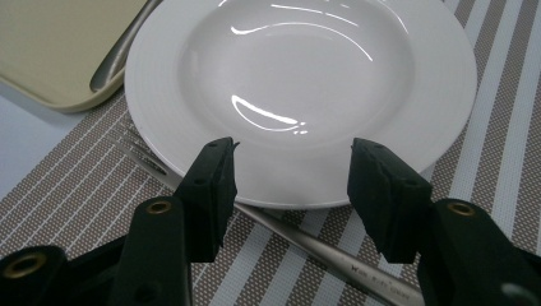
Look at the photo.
Is it more than 13 cm from the camera to the striped mat near (498,158)? True or false?
true
Determine whether the white plate near (300,82) is located at a distance greater than 8 cm from the camera. True or false?
true
The point at (268,262) and the point at (267,203): which is further from the camera?
the point at (268,262)
How far off is the point at (509,222) from whoever took this picture?
15.3 cm
Can you tell if the point at (180,43) is closer to the camera than the point at (438,212)? True or false?
false
The point at (40,137) or the point at (292,153), farther from camera?
the point at (40,137)
If you measured straight from the white plate near (300,82) to the point at (267,203) with a ruler, what would you get?
10.5 cm
I need the actual distance from the striped mat near (498,158) to the point at (509,222), not the on-screen one.
4.0 cm
